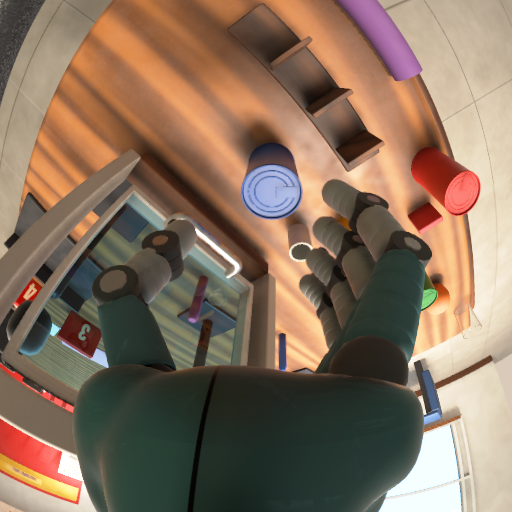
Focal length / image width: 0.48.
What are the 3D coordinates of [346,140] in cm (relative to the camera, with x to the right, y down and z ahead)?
(12.4, -15.8, 29.2)

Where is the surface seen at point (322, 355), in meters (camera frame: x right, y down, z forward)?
(0.206, 0.308, 0.693)

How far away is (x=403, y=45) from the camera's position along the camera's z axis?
0.561 feet

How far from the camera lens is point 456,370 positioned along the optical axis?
2.85 m

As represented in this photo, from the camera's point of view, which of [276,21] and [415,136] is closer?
[276,21]

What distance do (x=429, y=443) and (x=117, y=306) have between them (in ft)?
16.40

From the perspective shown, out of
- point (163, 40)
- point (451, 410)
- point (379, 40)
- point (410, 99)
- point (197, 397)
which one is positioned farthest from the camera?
point (451, 410)

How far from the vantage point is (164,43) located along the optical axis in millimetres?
219

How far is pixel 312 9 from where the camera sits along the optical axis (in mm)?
185

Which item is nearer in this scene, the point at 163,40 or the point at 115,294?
the point at 115,294

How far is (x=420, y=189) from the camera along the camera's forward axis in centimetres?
33.4

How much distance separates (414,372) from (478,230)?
2468 millimetres

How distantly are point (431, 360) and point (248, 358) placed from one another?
3411mm

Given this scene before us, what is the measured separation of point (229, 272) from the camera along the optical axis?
30.5 centimetres

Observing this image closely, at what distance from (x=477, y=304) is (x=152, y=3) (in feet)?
9.57

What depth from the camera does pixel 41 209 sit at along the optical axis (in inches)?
15.03

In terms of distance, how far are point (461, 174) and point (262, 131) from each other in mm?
272

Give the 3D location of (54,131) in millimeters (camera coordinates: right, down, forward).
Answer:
(-357, -221, 287)

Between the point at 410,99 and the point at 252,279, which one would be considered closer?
the point at 410,99

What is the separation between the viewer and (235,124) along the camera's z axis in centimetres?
29.9

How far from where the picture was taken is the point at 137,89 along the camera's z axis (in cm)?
26.1

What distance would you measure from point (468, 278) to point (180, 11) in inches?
31.15

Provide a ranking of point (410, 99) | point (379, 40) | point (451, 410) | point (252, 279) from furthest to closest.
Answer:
point (451, 410), point (252, 279), point (410, 99), point (379, 40)
